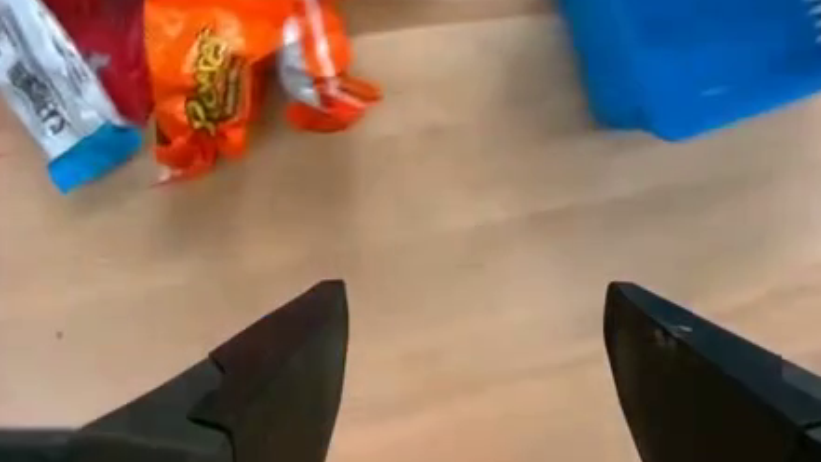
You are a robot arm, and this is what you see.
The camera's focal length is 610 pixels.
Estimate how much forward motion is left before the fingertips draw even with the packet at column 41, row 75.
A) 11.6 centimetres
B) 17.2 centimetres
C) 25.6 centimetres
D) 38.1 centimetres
A
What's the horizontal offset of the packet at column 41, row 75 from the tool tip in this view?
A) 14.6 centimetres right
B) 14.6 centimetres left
B
